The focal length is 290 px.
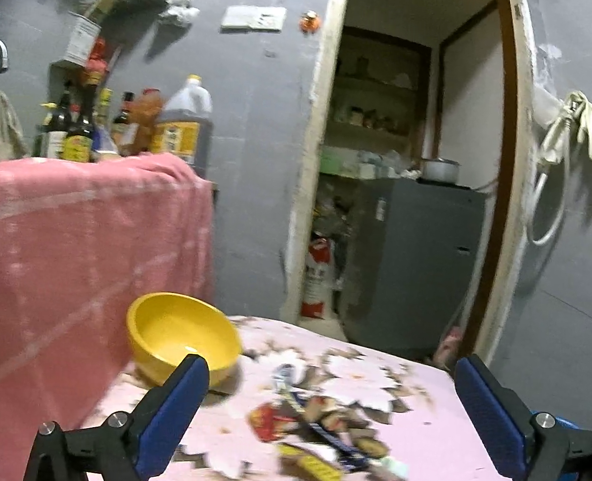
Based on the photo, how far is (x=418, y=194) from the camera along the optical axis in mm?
1101

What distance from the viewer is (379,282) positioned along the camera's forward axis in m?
1.153

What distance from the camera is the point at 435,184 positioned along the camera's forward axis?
1.137 meters

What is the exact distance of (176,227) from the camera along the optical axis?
1.456 feet

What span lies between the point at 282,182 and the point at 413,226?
64.1 centimetres

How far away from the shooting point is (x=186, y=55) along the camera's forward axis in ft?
2.194

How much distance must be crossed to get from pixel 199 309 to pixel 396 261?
94.0 centimetres

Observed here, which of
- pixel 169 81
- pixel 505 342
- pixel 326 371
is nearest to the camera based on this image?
pixel 326 371

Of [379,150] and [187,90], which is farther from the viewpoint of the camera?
[379,150]

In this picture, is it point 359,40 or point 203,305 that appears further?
point 359,40

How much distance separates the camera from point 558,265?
657mm

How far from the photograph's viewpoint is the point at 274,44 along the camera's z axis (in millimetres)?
672

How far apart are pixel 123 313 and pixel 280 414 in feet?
0.707

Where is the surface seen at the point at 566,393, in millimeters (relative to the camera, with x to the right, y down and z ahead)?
(797, 433, 491)

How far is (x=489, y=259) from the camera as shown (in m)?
0.880

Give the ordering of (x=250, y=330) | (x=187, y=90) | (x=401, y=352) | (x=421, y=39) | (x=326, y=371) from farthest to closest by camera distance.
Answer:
(x=421, y=39) > (x=401, y=352) > (x=187, y=90) > (x=250, y=330) > (x=326, y=371)

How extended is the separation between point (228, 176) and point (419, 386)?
24.92 inches

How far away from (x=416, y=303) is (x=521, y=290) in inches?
19.06

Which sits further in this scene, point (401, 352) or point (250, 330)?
point (401, 352)

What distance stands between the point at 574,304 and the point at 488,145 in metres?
0.899

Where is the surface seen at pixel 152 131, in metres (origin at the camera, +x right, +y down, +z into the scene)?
(-0.327, -0.250, 0.574)

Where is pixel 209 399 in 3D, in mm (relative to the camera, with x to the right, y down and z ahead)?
(-101, 173, 283)

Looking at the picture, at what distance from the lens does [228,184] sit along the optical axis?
73.2cm
